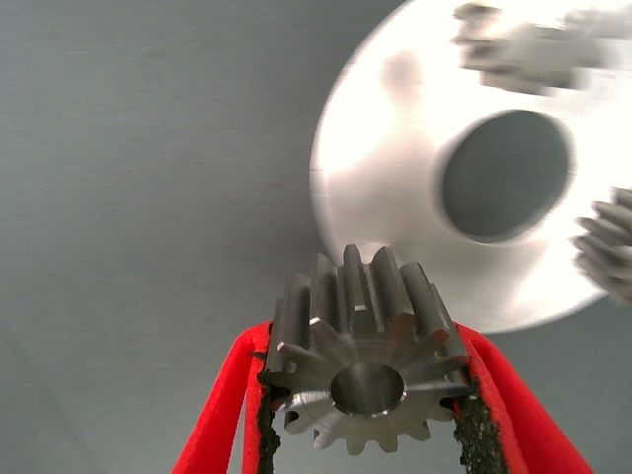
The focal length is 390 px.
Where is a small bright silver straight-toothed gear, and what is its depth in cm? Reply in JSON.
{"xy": [367, 355], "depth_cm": 7.4}
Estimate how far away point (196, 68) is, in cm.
13.1
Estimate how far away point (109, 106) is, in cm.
13.6
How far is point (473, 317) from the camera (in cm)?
16.7
